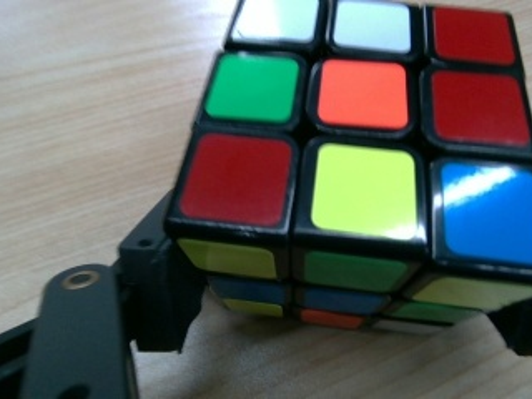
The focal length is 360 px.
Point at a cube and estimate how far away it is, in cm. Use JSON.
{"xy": [230, 210], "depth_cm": 4.9}
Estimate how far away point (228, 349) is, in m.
0.095
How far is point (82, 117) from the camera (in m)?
0.133
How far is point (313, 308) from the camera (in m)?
0.073
